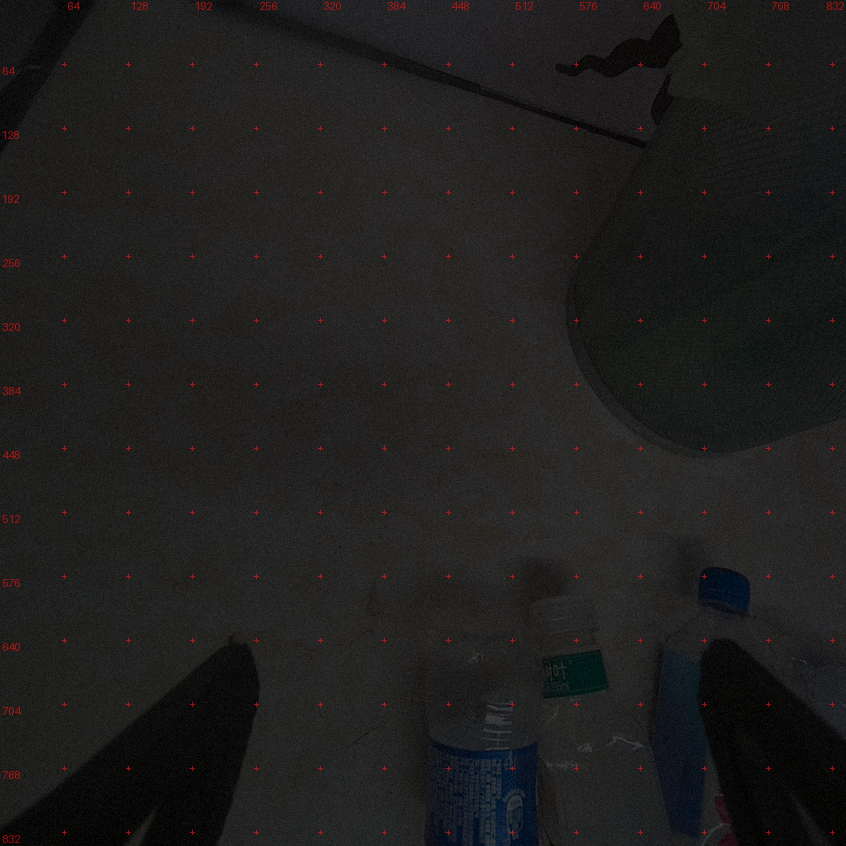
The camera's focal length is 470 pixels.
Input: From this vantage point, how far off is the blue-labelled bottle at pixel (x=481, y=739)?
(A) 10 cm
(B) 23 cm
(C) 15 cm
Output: (B)
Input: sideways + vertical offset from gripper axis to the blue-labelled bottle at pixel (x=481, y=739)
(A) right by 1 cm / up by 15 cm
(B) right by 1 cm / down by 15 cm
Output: (B)
